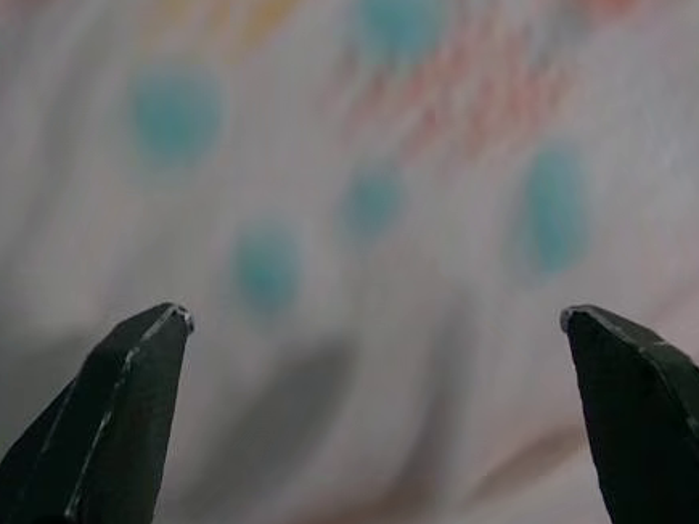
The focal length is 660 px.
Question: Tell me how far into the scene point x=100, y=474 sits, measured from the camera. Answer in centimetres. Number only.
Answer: 7.4

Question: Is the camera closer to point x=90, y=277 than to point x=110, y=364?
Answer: nope

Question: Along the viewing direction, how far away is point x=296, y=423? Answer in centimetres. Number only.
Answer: 15.7

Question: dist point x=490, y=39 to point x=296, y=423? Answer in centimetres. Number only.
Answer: 10.8

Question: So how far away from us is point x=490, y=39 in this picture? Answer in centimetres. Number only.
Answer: 16.5

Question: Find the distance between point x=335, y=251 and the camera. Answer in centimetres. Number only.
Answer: 15.7

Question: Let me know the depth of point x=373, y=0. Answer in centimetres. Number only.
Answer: 15.7

